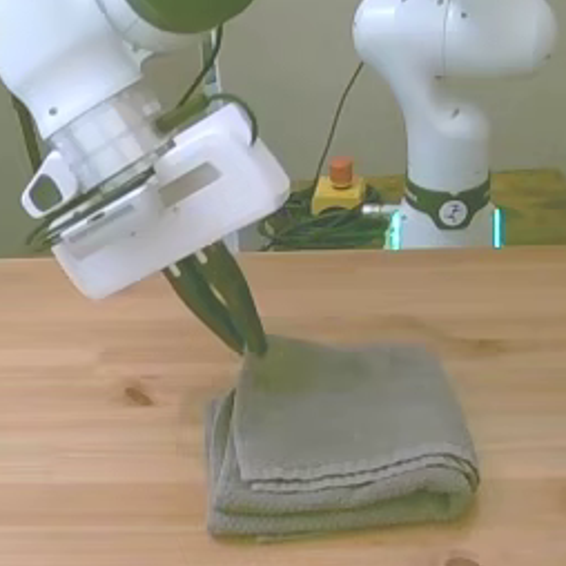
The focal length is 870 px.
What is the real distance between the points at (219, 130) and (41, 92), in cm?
12.6
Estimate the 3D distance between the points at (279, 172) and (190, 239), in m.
0.085
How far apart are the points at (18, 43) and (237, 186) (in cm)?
17.3
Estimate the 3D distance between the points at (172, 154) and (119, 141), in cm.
3.8
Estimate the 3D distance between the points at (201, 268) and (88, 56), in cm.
17.3
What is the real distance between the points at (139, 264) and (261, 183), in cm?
12.9
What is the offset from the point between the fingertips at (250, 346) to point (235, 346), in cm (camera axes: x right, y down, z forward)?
-1.2, 0.0, -0.9
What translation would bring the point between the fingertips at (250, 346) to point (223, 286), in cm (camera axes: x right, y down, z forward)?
-1.8, -4.8, -3.5
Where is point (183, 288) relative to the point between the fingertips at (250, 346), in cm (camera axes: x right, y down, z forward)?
-5.1, -4.6, -2.3
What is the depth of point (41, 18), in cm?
58.3
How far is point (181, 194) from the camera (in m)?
0.638
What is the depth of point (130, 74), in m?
0.621
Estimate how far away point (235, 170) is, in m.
0.616
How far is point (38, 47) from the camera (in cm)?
58.7
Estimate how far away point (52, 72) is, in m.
0.595
